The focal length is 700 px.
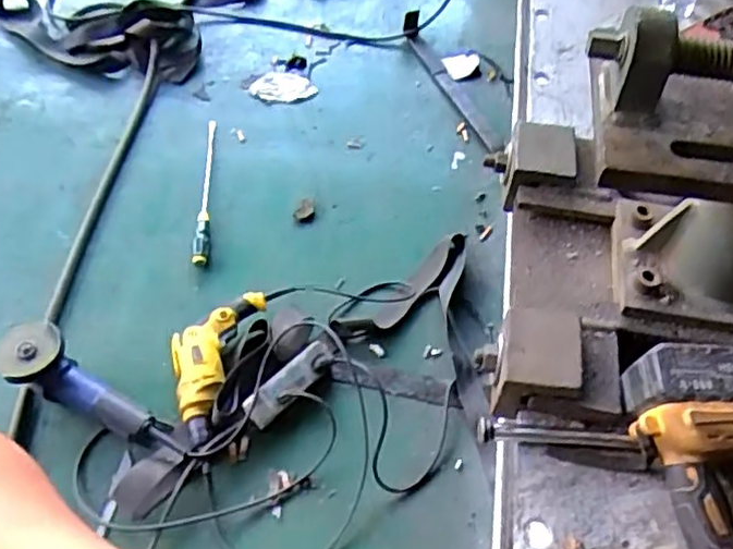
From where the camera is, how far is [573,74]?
92.4cm

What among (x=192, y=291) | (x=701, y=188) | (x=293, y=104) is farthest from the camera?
(x=293, y=104)

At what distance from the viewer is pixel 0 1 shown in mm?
1886

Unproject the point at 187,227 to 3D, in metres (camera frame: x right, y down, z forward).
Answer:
(-0.356, -0.095, 1.408)

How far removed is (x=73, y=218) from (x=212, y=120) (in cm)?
39.0

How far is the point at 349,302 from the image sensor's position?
4.237 ft

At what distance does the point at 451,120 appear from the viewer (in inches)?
63.40

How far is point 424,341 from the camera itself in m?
1.271

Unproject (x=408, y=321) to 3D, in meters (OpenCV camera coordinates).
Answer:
(0.078, 0.086, 1.290)

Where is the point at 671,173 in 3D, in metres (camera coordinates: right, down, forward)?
(0.218, -0.072, 0.491)

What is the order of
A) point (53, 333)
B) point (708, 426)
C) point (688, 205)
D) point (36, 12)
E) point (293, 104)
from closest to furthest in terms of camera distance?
point (708, 426) → point (688, 205) → point (53, 333) → point (293, 104) → point (36, 12)

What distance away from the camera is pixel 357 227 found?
141.3 centimetres

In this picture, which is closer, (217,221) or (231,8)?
(217,221)

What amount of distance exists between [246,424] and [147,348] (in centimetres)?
23.5

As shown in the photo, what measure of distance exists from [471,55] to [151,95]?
0.792 m

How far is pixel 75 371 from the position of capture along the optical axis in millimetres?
1175

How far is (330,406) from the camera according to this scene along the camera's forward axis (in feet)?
3.968

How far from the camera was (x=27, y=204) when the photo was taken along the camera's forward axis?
143.4cm

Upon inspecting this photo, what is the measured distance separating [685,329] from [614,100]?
0.850ft

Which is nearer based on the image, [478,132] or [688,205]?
[688,205]

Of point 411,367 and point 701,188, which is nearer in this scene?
point 701,188

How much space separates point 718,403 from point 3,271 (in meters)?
1.302

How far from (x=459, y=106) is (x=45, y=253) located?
945 mm
